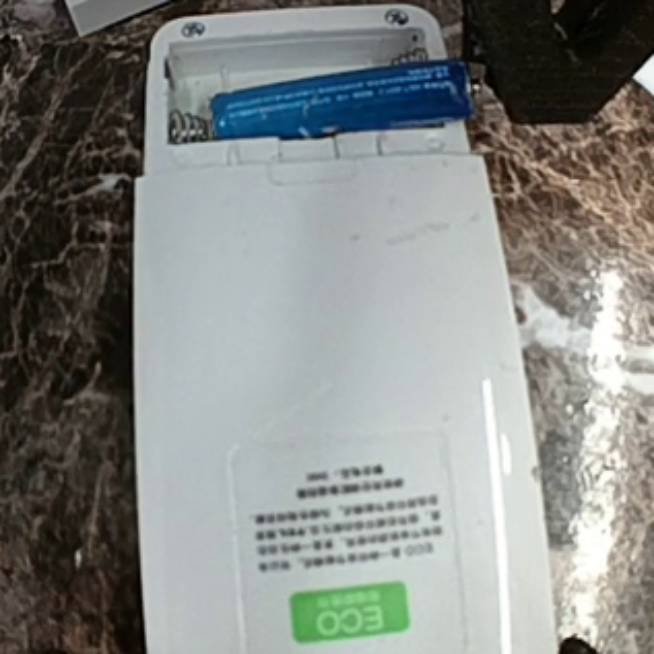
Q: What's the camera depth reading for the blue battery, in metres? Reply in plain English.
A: Along the camera's viewing axis, the blue battery is 0.103 m out.
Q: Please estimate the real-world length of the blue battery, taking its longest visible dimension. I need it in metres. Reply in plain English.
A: Along its longest axis, the blue battery measures 0.041 m.
